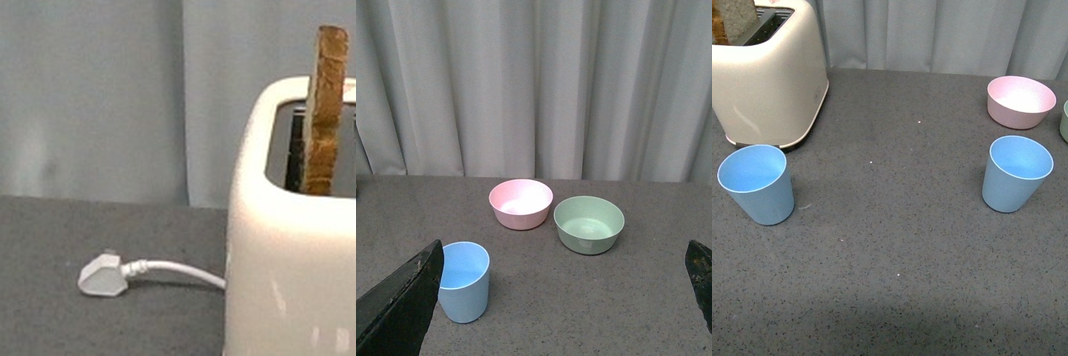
- distance from camera to the toaster at x=340, y=277 (inches): 15.6
- lens-to-bread slice at x=329, y=104 distance (inches): 15.5
- the surface at x=306, y=192 observed depth (inches): 16.3
- camera depth of the surface at x=310, y=278 (inches): 15.8
- the surface at x=203, y=306 depth estimate (inches): 23.3
- 3D distance between the toaster at x=340, y=277 and the bread slice at x=329, y=104 (inches): 3.7
